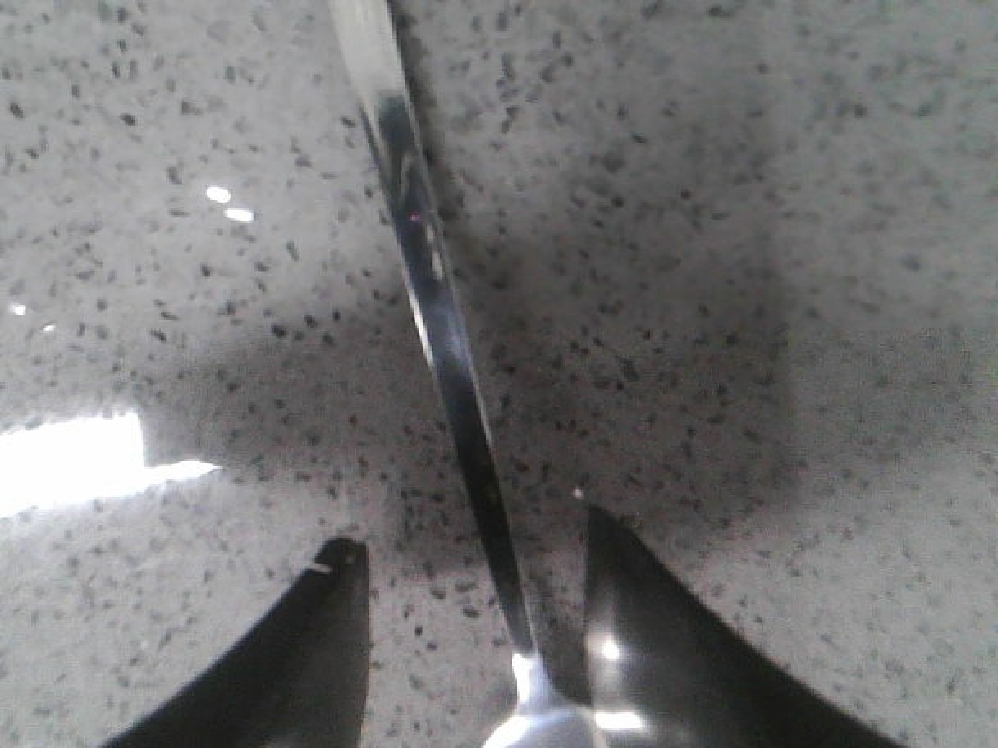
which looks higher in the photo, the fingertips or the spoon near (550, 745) the fingertips
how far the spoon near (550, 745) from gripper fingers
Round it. 0.06 m
